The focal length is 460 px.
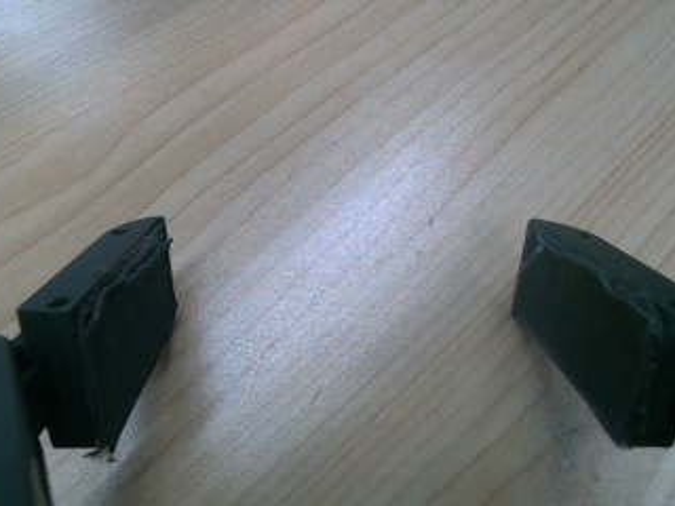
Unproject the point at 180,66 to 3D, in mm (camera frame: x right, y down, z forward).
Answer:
(-47, -55, 133)

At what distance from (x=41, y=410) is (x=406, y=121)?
108 mm

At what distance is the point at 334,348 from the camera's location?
0.101 m

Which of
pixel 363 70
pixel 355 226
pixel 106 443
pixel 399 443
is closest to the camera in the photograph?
pixel 106 443

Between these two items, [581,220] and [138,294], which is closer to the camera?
[138,294]

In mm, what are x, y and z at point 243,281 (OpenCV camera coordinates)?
(-22, 7, 106)

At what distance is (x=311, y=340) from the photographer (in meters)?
0.101

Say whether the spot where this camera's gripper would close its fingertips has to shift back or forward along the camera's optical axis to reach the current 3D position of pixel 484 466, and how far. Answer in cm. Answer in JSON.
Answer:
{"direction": "back", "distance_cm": 1.9}

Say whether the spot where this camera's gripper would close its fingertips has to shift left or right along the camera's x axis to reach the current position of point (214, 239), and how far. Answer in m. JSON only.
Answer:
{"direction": "left", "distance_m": 0.035}

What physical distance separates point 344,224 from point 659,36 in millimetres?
124

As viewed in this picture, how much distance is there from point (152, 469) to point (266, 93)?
0.326 ft

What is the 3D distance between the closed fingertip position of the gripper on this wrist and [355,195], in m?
0.018

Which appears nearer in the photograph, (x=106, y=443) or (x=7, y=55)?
(x=106, y=443)

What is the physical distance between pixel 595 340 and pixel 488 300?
0.039 m

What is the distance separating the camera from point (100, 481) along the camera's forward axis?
87 millimetres

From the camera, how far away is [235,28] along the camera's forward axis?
0.141 m

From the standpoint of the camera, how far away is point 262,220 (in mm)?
113

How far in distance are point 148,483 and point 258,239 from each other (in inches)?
2.23

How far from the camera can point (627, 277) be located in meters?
0.066

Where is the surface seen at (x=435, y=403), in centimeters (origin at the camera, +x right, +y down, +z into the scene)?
(2.1, 3.2, 9.7)

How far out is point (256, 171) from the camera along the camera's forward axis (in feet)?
0.390

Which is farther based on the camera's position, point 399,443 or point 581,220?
point 581,220

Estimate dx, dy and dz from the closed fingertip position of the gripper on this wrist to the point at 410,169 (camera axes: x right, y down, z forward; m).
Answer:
(0.014, -0.024, 0.010)

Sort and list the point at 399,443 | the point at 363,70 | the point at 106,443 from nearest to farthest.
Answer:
the point at 106,443 → the point at 399,443 → the point at 363,70

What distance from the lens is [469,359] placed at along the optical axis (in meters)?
0.101

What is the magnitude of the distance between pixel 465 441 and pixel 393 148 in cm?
7.4

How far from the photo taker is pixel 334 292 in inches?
4.18
